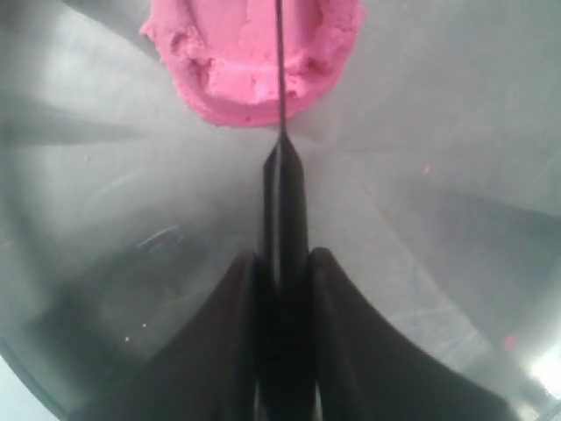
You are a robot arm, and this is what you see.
How far does the camera sit from point (39, 261) in centimeters? Leave out the unit.
Answer:
15.1
How far does the camera sit from point (78, 239) in centimeters? Leave out the unit.
Answer:
15.3
How far does the camera sit from point (528, 287) in centimeters? Leave out the unit.
Answer:
17.0
